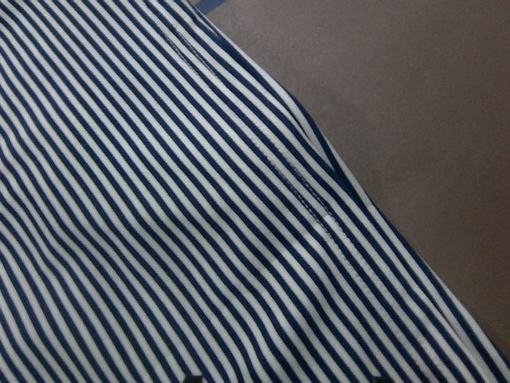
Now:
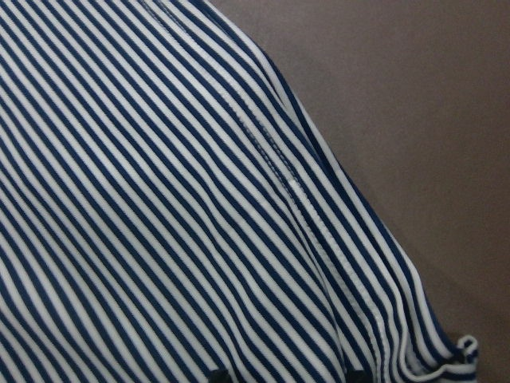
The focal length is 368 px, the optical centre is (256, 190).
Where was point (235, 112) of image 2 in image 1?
[265, 156]
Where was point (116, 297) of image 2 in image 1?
[150, 342]
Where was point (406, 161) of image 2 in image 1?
[437, 208]
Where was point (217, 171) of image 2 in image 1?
[248, 218]
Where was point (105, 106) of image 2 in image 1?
[138, 150]
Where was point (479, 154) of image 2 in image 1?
out of view
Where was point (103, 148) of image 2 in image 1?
[136, 193]
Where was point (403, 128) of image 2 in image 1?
[433, 174]
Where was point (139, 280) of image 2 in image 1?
[172, 325]
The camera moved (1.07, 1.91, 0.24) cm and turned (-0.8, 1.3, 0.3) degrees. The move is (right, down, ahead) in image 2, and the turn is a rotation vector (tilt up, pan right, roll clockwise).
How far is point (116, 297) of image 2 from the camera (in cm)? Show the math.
In image 1: (150, 342)
Lens distortion: small
Corrected for the turn = (150, 342) rotated by (0.8, -1.3, -0.3) degrees = (142, 338)
Parallax in y = 338 - 297 = 41 px
Pixels from centre = 338 - 190 = 148 px
Depth = (focal length * move down - pixels from centre * move ahead) / parallax = (368 * 1.91 - 148 * 0.24) / 41 = (702.88 - 35.52) / 41 = 667.36 / 41 = 16.3 cm
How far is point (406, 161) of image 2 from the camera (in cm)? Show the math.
In image 1: (437, 208)
Lens distortion: small
Corrected for the turn = (437, 208) rotated by (0.8, -1.3, -0.3) degrees = (427, 202)
Parallax in y = 202 - 161 = 41 px
Pixels from centre = 202 - 190 = 12 px
Depth = (focal length * move down - pixels from centre * move ahead) / parallax = (368 * 1.91 - 12 * 0.24) / 41 = (702.88 - 2.88) / 41 = 700 / 41 = 17.1 cm
